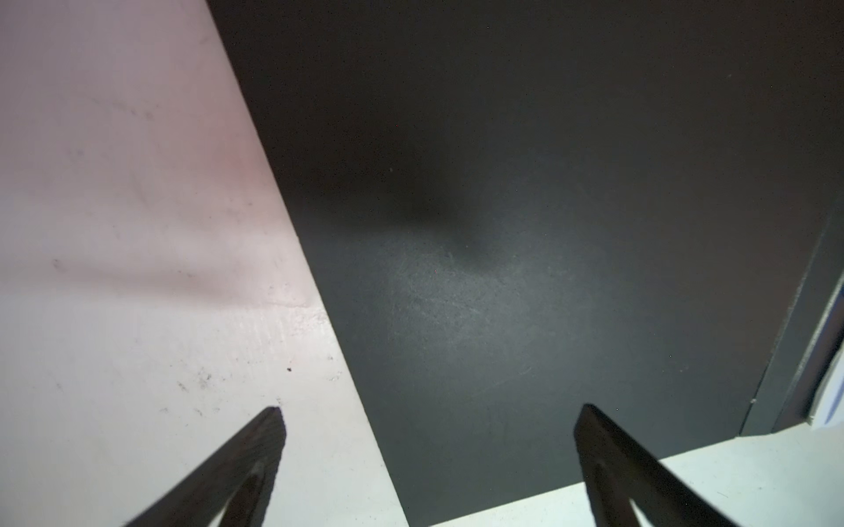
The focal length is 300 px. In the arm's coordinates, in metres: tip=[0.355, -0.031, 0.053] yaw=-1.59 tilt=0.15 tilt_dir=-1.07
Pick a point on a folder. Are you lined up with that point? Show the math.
Folder: pixel (502, 273)
Where the gripper would land: (408, 343)
Gap right in the image ≈ 0.040 m
Gap up in the image ≈ 0.030 m
Image right, in the arm's axes = (cos(yaw), sin(yaw)) = (cos(-1.59), sin(-1.59)) = (-0.019, -1.000)
Image up, in the arm's axes = (-sin(yaw), cos(yaw)) = (1.000, -0.019)
Move = gap right × image right + gap up × image up = 0.040 × (-0.019, -1.000) + 0.030 × (1.000, -0.019) = (0.029, -0.041) m
New position = tip + move = (0.355, -0.031) + (0.029, -0.041) = (0.384, -0.072) m
Length of the move = √(0.029² + (-0.041)²) = 0.050 m
Lined up (within 0.02 m)? 0.050 ≥ 0.02, so no
